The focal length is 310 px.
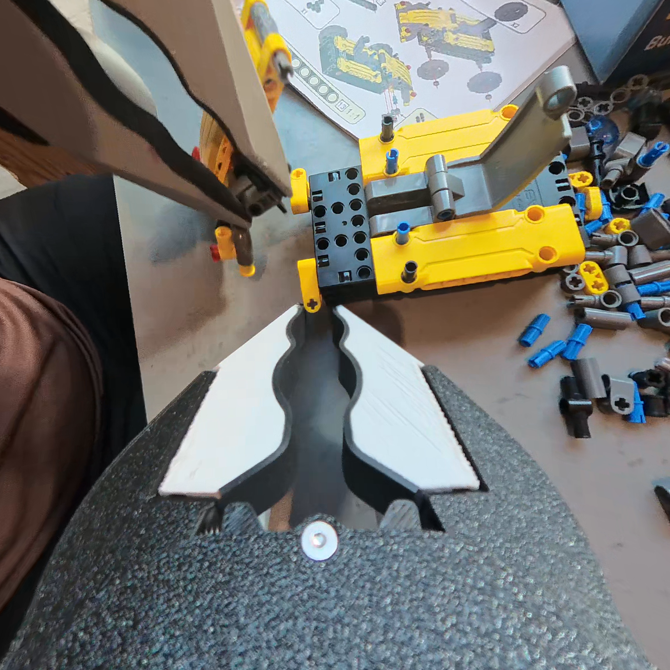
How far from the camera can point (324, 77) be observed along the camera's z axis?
0.18 metres

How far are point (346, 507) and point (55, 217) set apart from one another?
0.41m

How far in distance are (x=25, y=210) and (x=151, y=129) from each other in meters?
0.36

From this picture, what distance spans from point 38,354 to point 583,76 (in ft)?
1.27

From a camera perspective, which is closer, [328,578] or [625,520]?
[328,578]

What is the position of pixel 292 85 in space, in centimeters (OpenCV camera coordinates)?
(-2.6, -14.8, 18.6)

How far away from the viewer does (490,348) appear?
0.467 ft

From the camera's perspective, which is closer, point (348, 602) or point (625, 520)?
point (348, 602)

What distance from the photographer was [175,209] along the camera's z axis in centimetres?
18.1

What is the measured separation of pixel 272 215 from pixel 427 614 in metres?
0.17

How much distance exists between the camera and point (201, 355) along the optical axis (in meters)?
0.16

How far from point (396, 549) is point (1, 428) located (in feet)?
0.87

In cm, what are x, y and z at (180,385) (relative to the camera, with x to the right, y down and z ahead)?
(-8.0, 2.5, 15.6)

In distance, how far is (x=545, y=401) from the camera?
0.14 metres

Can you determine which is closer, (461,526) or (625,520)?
(461,526)

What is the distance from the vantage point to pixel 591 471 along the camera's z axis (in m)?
0.13

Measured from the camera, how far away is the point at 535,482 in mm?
67

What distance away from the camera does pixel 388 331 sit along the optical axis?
0.492ft

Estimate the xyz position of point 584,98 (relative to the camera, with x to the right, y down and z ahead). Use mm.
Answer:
(121, -116, 161)

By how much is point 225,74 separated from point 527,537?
0.423 ft

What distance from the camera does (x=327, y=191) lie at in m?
0.14
